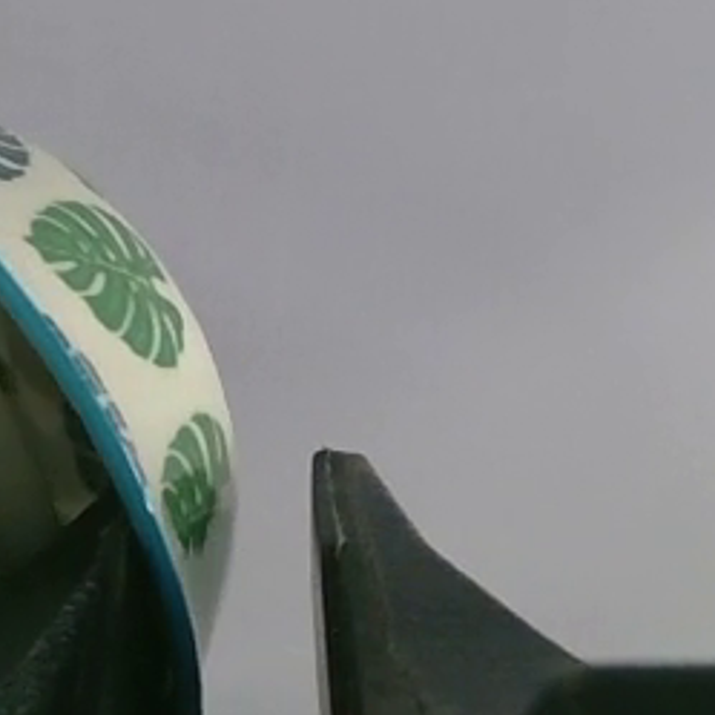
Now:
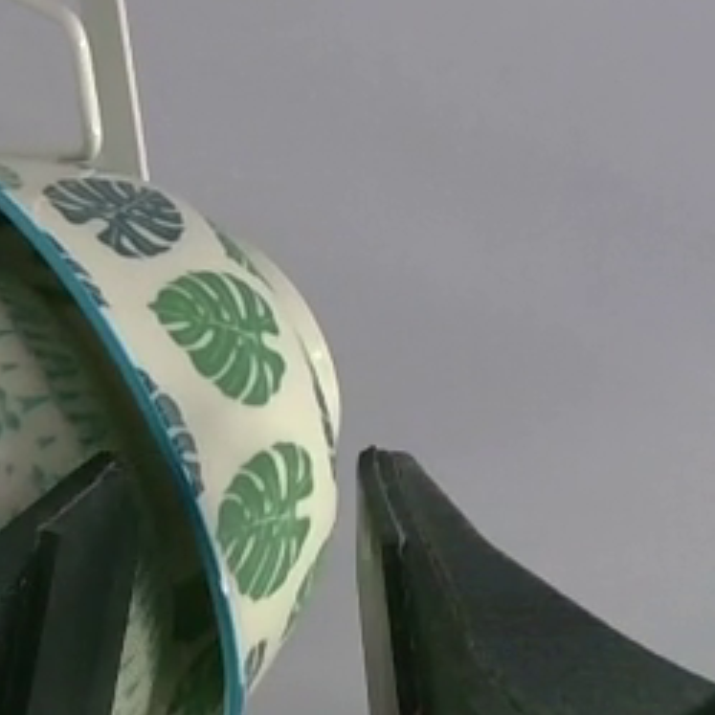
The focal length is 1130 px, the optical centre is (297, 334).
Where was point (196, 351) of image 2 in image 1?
moved
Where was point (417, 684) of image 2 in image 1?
on the gripper
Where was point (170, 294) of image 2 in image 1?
moved
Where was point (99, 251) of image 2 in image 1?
moved
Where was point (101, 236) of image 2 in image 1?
moved
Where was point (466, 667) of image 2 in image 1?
on the gripper
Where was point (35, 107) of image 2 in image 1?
out of view
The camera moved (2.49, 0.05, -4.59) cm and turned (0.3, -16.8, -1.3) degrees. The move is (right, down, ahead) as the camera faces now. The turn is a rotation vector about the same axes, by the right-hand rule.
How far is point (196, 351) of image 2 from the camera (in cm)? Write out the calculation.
Match in image 1: it moved, so can't triangulate
Depth by eye ≈ 16.0 cm
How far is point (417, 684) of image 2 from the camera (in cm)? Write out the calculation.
Match in image 1: it moves with the camera, so can't triangulate
Depth by eye ≈ 8.6 cm
